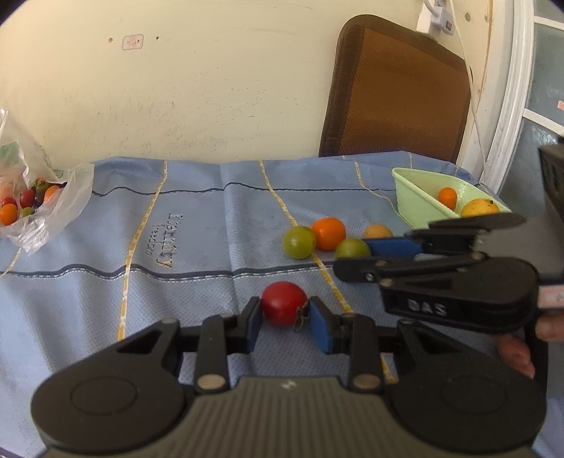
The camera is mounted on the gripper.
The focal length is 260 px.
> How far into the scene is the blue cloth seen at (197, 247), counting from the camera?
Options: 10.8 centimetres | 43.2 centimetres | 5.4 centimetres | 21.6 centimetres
21.6 centimetres
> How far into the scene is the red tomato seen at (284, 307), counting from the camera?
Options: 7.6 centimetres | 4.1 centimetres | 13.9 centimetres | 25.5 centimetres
13.9 centimetres
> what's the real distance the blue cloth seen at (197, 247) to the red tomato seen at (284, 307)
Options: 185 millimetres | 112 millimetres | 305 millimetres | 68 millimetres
112 millimetres
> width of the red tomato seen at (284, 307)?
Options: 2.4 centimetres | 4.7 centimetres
2.4 centimetres
